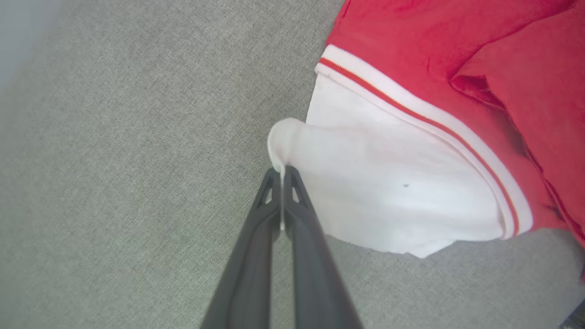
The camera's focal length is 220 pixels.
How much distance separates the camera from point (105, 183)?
151 mm.
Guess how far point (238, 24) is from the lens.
143 mm.
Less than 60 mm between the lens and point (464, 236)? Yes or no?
No.
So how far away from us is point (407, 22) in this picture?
140 mm.
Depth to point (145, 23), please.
151 mm.
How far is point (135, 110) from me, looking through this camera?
149 mm.
